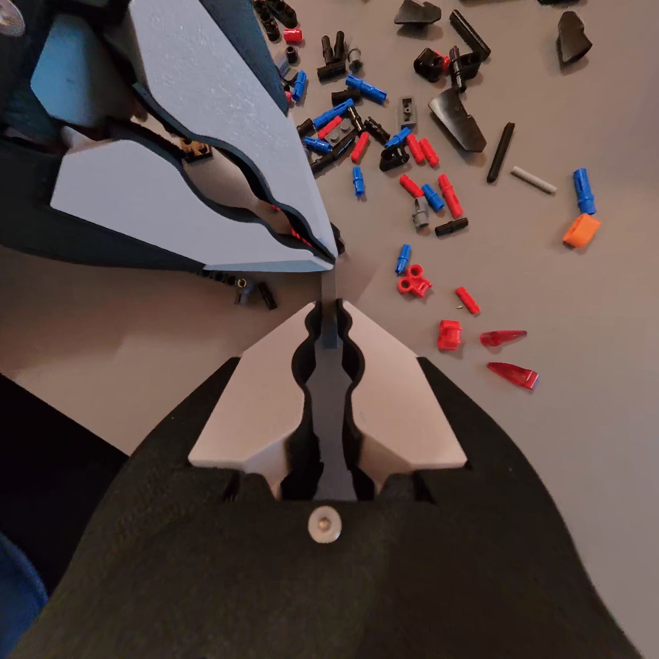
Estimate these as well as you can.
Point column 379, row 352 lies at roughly 96 mm from the camera.
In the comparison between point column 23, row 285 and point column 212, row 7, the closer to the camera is point column 212, row 7.
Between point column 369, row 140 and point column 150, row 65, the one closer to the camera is point column 150, row 65.
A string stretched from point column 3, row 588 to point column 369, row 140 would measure 439 mm.
